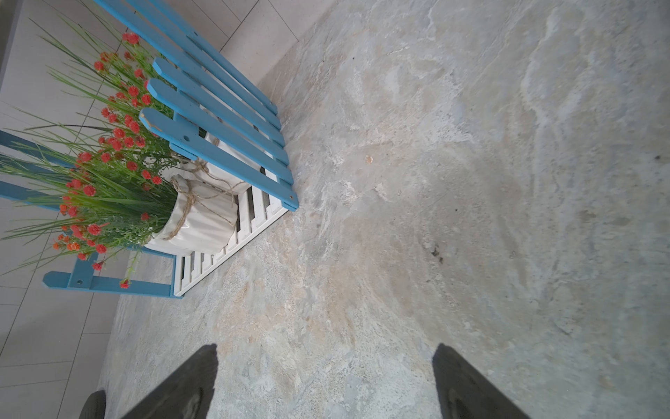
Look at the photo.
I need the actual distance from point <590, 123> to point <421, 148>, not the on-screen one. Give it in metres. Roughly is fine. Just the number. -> 0.11
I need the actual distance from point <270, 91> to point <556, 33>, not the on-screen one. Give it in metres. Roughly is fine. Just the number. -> 0.39
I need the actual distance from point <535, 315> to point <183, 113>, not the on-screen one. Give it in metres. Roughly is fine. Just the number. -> 0.31
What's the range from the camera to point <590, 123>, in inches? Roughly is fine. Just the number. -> 6
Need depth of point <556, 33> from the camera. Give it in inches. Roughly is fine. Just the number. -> 7
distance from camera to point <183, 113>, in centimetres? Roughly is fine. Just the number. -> 22
